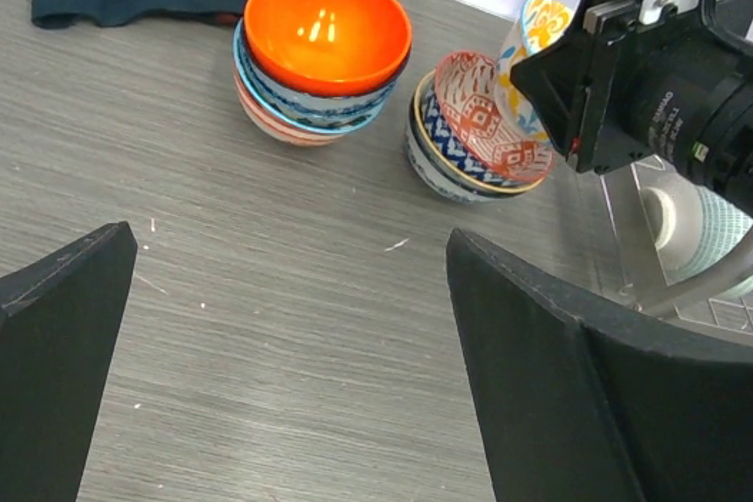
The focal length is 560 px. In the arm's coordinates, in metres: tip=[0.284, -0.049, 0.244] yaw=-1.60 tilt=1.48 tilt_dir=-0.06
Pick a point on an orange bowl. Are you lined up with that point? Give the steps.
Orange bowl: pixel (327, 30)
Going straight down, the gripper lands at: (181, 410)
Gap right in the picture: about 0.064 m
Gap up in the picture: about 0.240 m
Picture right, in the arm's axes = (cos(yaw), sin(yaw)) = (cos(-1.60), sin(-1.60)) = (-0.029, -1.000)
Picture up, in the arm's axes = (-sin(yaw), cos(yaw)) = (1.000, -0.029)
Move = gap right * picture right + gap up * picture up = 0.064 * (-0.029, -1.000) + 0.240 * (1.000, -0.029) = (0.238, -0.071) m
Goal = tip + move = (0.284, -0.049) + (0.238, -0.071) = (0.522, -0.120) m
Distance to move = sqrt(0.238^2 + (-0.071)^2) = 0.248 m
Lined up (within 0.02 m)? 0.248 >= 0.02, so no
